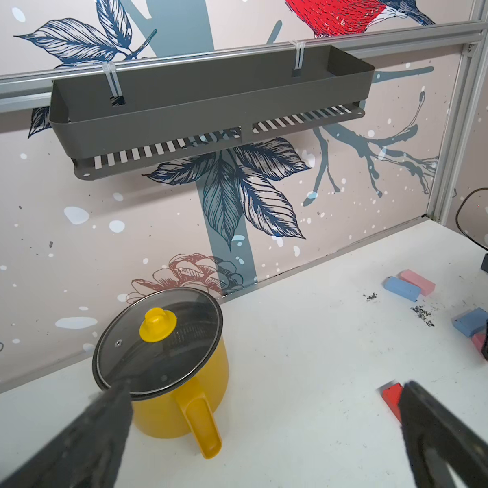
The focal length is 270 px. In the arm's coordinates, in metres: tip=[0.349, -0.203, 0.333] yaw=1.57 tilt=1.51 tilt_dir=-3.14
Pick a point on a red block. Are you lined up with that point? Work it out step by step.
Red block: at (388, 397)
Where the gripper would land if lowered vertically: below the picture
Gap right in the picture ≈ 0.152 m
Gap up in the picture ≈ 0.175 m
Picture right, in the arm's axes = (cos(yaw), sin(yaw)) = (cos(1.57), sin(1.57)) = (0.001, 1.000)
Picture up, in the arm's axes = (-sin(yaw), cos(yaw)) = (-1.000, 0.001)
Move = gap right × picture right + gap up × picture up = 0.152 × (0.001, 1.000) + 0.175 × (-1.000, 0.001) = (-0.175, 0.152) m
New position = tip + move = (0.349, -0.203) + (-0.175, 0.152) = (0.174, -0.051) m
Length of the move = √((-0.175)² + 0.152²) = 0.232 m
Lined up (within 0.02 m)? 0.232 ≥ 0.02, so no
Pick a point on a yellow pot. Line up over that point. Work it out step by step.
Yellow pot: at (160, 348)
Where the gripper would land if lowered vertically: below the picture
Gap right in the picture ≈ -0.148 m
Gap up in the picture ≈ 0.180 m
Picture right, in the arm's axes = (cos(yaw), sin(yaw)) = (cos(1.57), sin(1.57)) = (0.001, 1.000)
Picture up, in the arm's axes = (-sin(yaw), cos(yaw)) = (-1.000, 0.001)
Move = gap right × picture right + gap up × picture up = -0.148 × (0.001, 1.000) + 0.180 × (-1.000, 0.001) = (-0.180, -0.148) m
New position = tip + move = (0.349, -0.203) + (-0.180, -0.148) = (0.169, -0.351) m
Length of the move = √((-0.180)² + (-0.148)²) = 0.233 m
Lined up before moving (within 0.02 m)? 0.233 ≥ 0.02, so no
